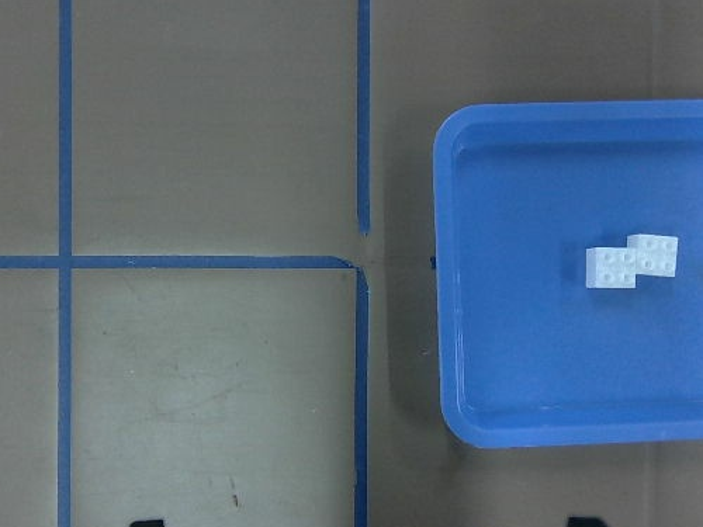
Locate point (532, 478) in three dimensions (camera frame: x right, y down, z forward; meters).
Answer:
(0.149, 0.178, 0.539)

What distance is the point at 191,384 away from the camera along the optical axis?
1.712ft

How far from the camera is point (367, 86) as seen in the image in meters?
0.540

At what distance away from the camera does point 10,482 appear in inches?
20.00

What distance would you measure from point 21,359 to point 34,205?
124 millimetres

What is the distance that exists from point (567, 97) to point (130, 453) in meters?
0.461

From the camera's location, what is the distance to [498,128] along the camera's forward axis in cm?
52.7

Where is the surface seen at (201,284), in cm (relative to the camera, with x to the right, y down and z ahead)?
(-12.2, 1.7, 52.5)

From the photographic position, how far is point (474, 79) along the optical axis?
546 millimetres

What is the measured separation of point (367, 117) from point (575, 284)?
0.219 m

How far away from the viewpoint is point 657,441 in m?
0.548

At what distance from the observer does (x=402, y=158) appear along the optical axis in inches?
21.26

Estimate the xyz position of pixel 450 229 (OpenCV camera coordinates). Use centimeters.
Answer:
(7.6, -2.6, 50.9)

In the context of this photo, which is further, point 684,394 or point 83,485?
point 684,394

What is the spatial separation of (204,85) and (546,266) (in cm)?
31.6

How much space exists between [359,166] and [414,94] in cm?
7.4

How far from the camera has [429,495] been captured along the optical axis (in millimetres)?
533

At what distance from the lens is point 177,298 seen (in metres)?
0.523

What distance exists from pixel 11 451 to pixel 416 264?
1.190ft
